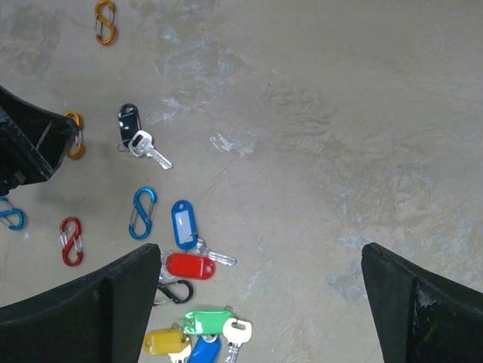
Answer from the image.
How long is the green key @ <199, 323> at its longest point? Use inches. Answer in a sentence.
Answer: It's 1.6 inches long.
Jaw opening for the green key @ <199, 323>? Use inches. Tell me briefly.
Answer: Just about 0.9 inches.
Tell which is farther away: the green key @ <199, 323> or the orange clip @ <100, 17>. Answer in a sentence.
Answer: It would be the orange clip.
